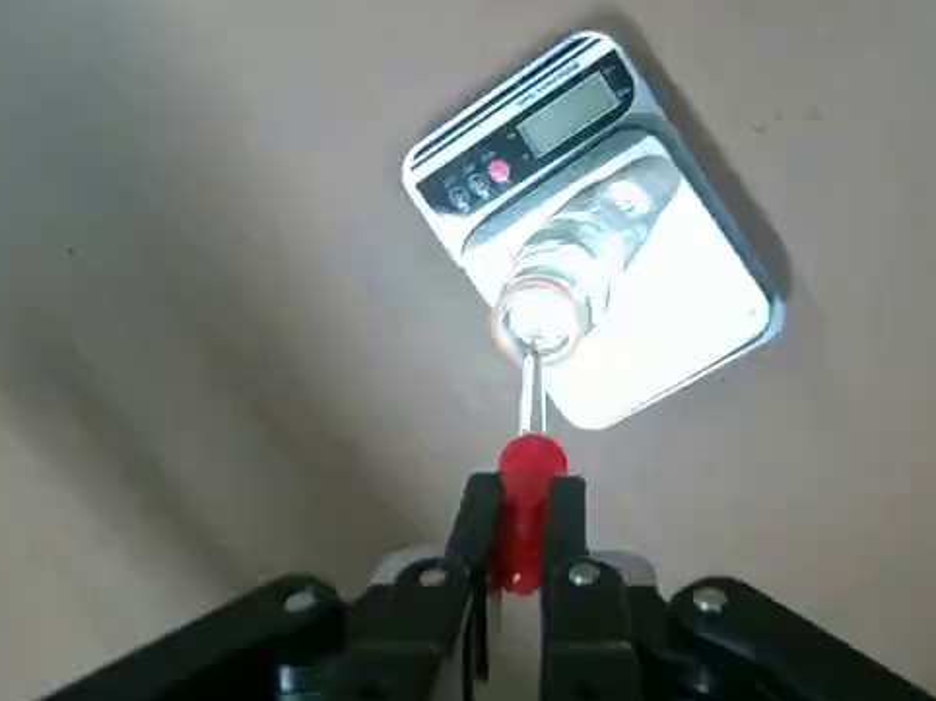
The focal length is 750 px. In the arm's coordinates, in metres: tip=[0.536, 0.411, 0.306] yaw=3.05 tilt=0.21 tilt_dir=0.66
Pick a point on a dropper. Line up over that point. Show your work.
Dropper: pixel (527, 482)
Spot straight below the gripper: (631, 225)
Offset right in the picture ~ 0.000 m
Offset up in the picture ~ 0.008 m (measured parallel to the ground, though from here the point appears below the landing spot)
Picture right, in the arm's axes = (cos(yaw), sin(yaw)) = (cos(3.05), sin(3.05)) = (-0.996, 0.091)
Picture up, in the arm's axes = (-sin(yaw), cos(yaw)) = (-0.091, -0.996)
Move = offset right * picture right + offset up * picture up = 0.000 * (-0.996, 0.091) + 0.008 * (-0.091, -0.996) = (-0.001, -0.008) m
Target = tip + move = (0.536, 0.411) + (-0.001, -0.008) = (0.535, 0.403) m
Length of the move = sqrt((-0.001)**2 + (-0.008)**2) = 0.008 m
Lined up already (within 0.02 m)? 0.008 < 0.02, so yes
